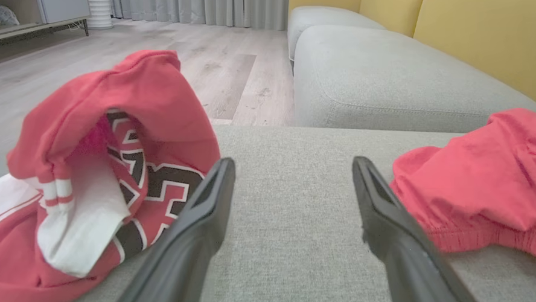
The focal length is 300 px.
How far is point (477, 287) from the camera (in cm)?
18.8
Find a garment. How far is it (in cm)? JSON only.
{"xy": [113, 156], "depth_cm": 19.6}
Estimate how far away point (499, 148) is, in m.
0.247
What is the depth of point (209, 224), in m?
0.077
